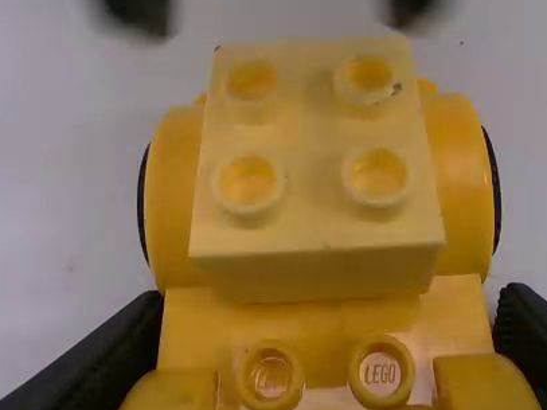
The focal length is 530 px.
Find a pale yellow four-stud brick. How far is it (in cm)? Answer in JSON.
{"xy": [313, 266], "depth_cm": 6.8}
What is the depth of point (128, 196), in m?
0.12
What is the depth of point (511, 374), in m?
0.07
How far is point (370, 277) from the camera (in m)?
0.07
